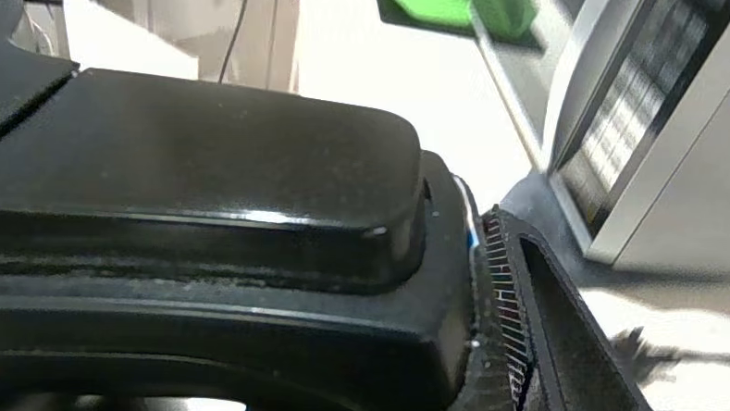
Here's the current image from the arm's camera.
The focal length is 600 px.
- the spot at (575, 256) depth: 19.4 in.
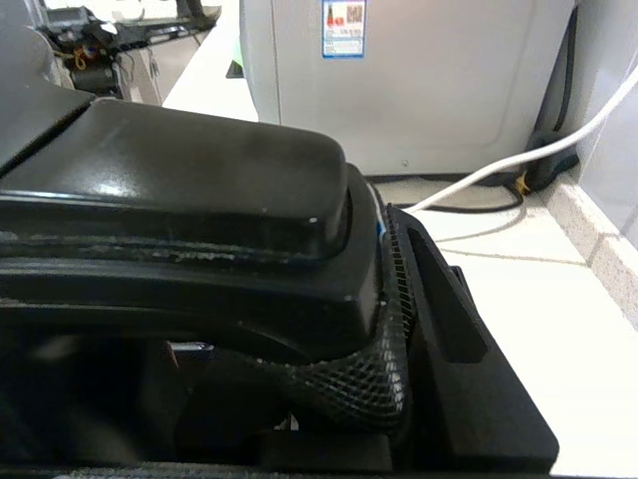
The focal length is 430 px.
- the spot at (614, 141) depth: 17.7 in.
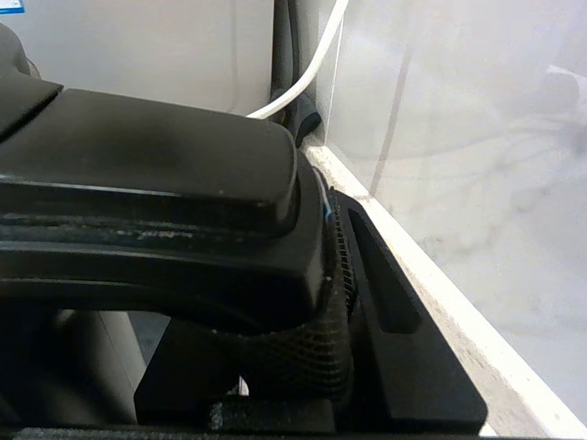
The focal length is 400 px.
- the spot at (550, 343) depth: 9.1 in.
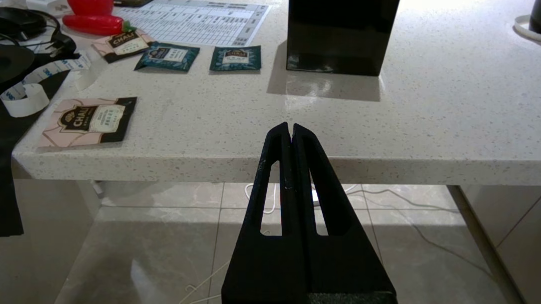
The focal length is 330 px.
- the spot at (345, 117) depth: 15.6 in.
